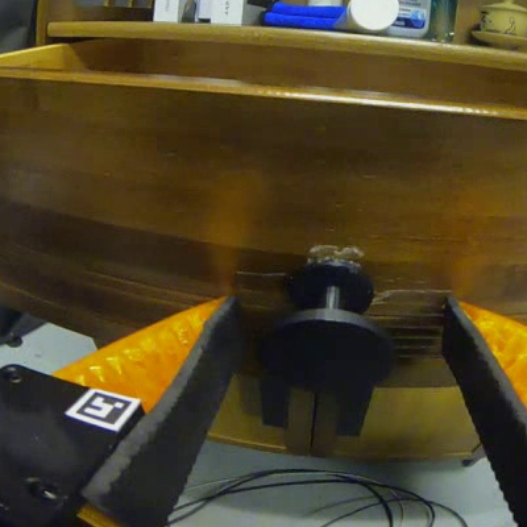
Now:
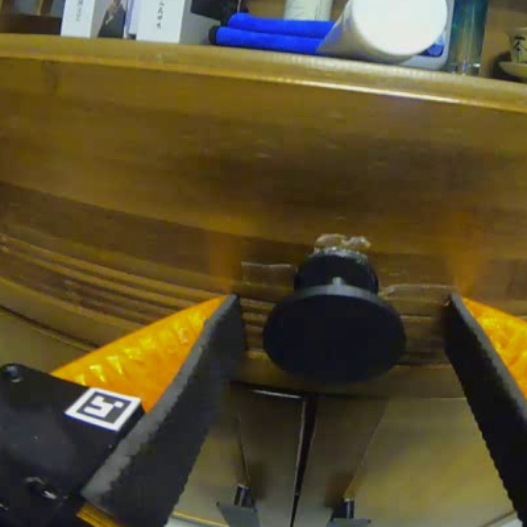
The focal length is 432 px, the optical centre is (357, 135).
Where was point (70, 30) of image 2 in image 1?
[162, 16]
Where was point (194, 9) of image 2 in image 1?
[249, 1]
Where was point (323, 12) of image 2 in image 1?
out of view
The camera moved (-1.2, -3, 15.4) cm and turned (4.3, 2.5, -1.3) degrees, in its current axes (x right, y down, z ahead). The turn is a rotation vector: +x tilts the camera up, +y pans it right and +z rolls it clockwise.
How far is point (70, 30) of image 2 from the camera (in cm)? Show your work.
Same point in image 1: (162, 16)
Lens distortion: too large to triangulate
Depth ≈ 25.7 cm
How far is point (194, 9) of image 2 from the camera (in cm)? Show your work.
Same point in image 1: (249, 1)
Lens distortion: too large to triangulate
Depth ≈ 29.2 cm
